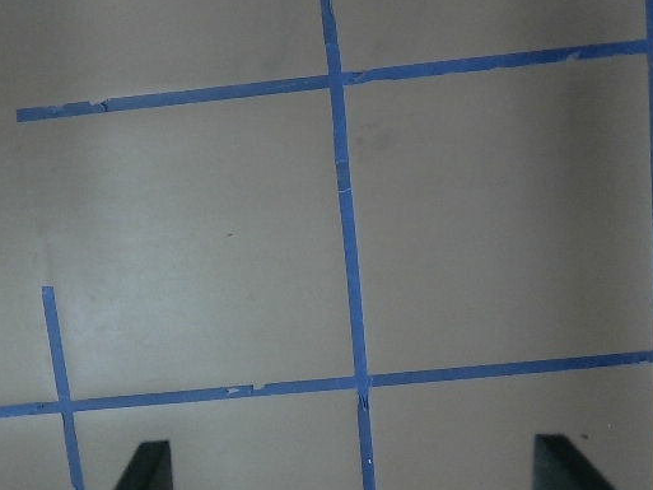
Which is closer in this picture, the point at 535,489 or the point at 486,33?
the point at 535,489

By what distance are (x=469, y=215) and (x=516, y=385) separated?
144 mm

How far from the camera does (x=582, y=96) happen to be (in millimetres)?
452

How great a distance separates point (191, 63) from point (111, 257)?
0.166m

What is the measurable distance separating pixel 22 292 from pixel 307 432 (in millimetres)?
260

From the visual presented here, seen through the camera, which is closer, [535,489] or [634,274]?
[535,489]

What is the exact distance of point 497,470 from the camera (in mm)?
497

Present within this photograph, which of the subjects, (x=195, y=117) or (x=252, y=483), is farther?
(x=252, y=483)

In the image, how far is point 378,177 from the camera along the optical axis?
0.460 meters

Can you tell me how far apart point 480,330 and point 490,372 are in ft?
0.119

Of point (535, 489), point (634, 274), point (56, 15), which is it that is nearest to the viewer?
point (535, 489)

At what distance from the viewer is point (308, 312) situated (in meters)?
0.476

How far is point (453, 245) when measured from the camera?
46.8 centimetres

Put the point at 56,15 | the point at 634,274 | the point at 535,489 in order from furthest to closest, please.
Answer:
the point at 634,274 > the point at 56,15 > the point at 535,489

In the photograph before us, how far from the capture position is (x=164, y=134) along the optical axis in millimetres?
455

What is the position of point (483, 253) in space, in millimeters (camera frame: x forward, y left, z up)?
(469, -123, -7)

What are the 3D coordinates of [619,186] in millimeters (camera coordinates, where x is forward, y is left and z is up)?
(462, -224, 45)

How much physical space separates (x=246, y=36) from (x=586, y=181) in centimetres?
28.2

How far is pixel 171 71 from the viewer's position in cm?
44.8

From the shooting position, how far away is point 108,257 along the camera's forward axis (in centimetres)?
46.9

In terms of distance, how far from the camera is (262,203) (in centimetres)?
46.3

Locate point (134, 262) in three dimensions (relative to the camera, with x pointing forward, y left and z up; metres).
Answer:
(0.470, 0.154, -0.014)

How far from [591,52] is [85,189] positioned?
0.400 meters
